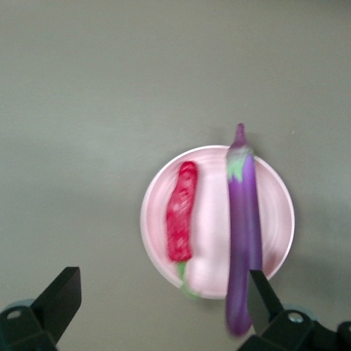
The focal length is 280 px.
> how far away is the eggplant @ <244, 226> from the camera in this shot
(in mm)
324
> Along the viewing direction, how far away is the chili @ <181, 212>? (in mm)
376
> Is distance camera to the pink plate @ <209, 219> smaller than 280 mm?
No.
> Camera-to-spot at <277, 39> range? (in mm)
387
